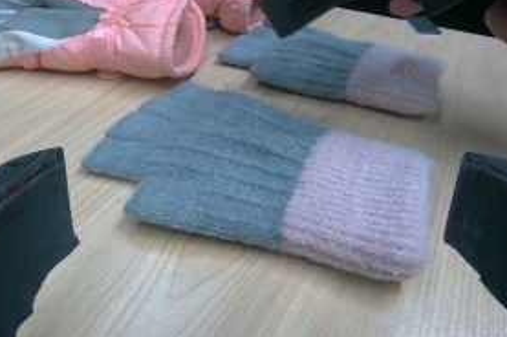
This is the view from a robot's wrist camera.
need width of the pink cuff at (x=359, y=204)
5.0cm.
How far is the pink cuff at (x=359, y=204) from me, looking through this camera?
15.3cm.
